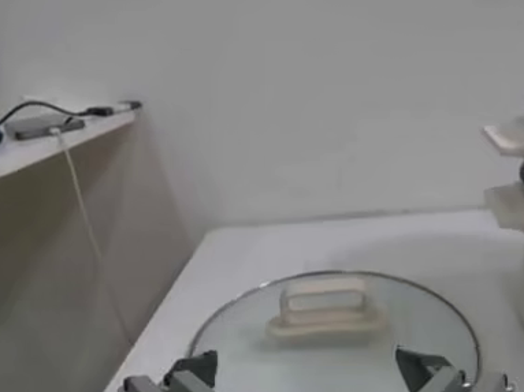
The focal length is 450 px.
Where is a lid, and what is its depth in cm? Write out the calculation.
Pixel: (305, 336)
Endpoints: (196, 336), (474, 336)
Size in pixels = 474 - 196 = 278 px
Actual size: about 28.4 cm
Distance from the camera = focal length * actual size / size in pixels = 450 * 28.4 / 278 = 46.0 cm
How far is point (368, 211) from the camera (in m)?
0.739
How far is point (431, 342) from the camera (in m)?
0.431
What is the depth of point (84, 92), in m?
0.723
